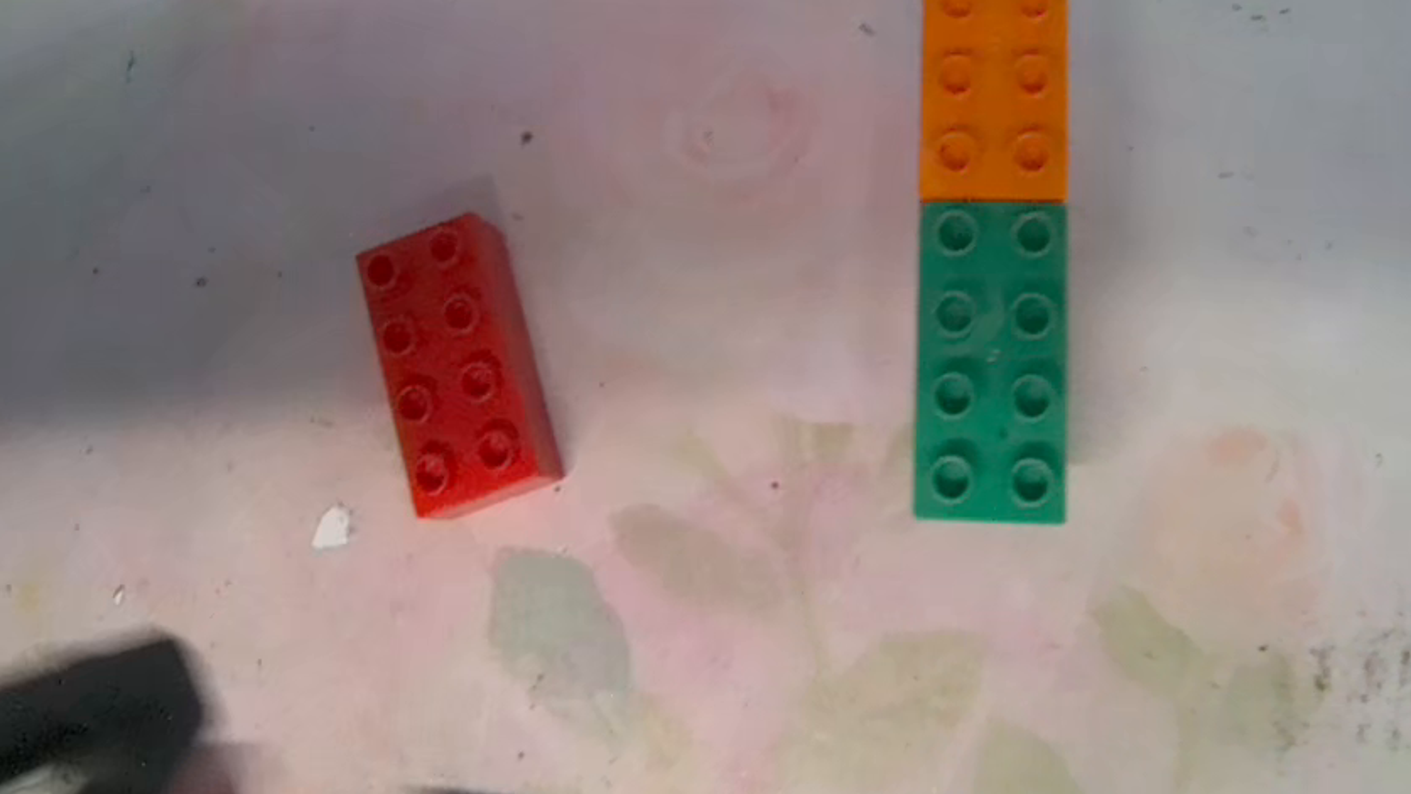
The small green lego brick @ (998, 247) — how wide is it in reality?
3.1 cm
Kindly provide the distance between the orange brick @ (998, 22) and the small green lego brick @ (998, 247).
4.8 cm
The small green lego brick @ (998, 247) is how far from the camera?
24.8 cm
